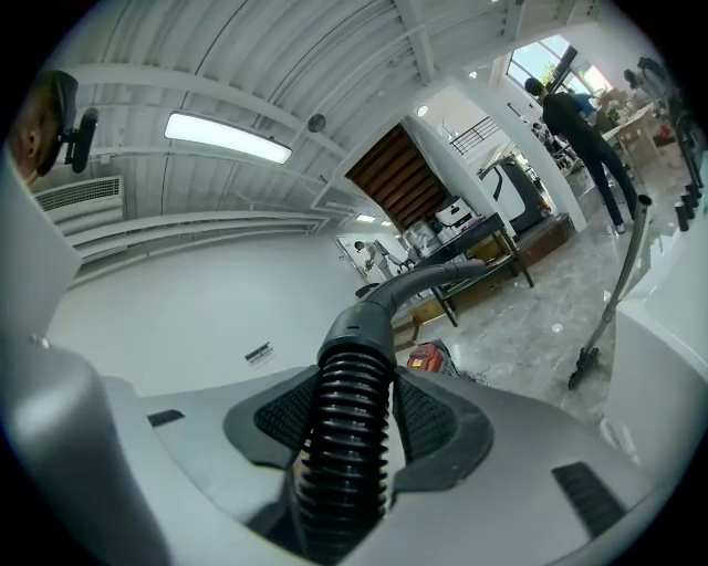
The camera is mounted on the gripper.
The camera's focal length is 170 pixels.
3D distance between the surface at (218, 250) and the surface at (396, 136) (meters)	3.16
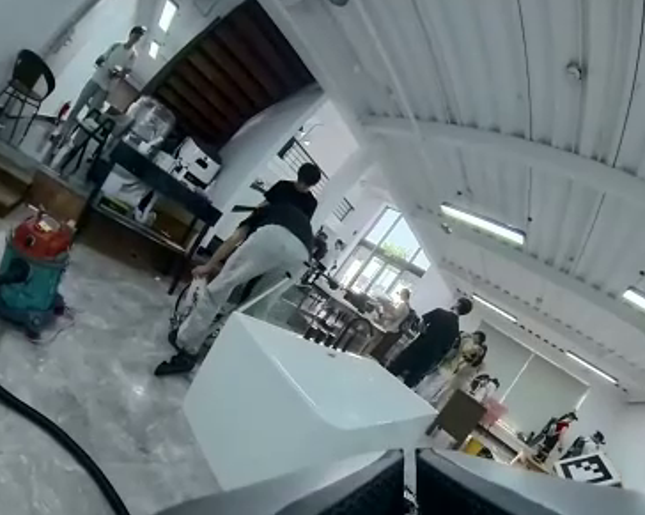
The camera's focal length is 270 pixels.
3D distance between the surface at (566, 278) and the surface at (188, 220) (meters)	4.56
